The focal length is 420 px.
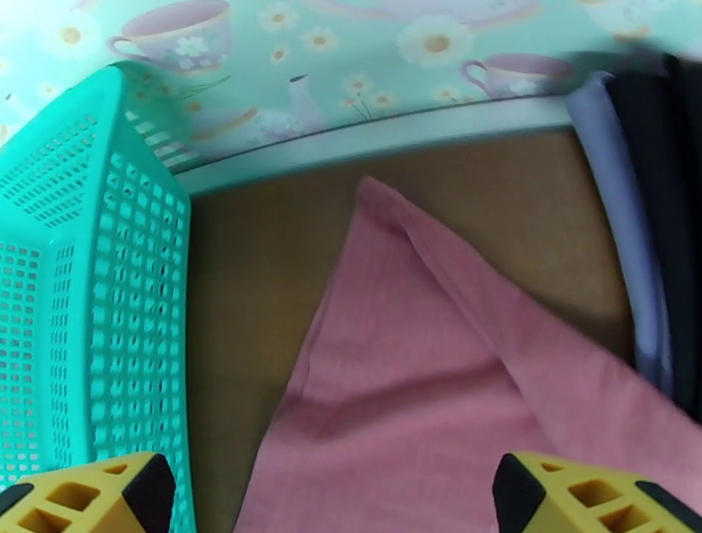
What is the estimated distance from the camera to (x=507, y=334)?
18.2 cm

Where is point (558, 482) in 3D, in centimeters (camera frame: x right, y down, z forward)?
(4.1, 4.2, 6.6)

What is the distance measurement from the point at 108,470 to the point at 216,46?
0.19 metres

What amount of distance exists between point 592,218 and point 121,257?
0.23 meters

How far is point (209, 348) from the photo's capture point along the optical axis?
0.23 meters

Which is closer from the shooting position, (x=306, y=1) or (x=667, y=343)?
(x=667, y=343)

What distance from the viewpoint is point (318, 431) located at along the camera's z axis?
0.664 feet

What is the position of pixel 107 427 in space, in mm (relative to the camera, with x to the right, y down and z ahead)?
(-106, 70, 147)

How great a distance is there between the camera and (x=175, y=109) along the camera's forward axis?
221 millimetres

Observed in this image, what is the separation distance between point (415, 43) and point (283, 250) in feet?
0.43

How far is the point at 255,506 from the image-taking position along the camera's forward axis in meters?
0.20

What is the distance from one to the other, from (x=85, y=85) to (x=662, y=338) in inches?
12.11

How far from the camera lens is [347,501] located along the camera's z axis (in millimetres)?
189

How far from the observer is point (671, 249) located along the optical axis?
0.13 meters

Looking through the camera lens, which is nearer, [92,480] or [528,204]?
[92,480]

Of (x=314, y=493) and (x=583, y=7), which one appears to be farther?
(x=314, y=493)

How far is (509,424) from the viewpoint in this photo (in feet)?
0.57

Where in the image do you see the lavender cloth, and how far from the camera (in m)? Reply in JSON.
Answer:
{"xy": [643, 284], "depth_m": 0.145}
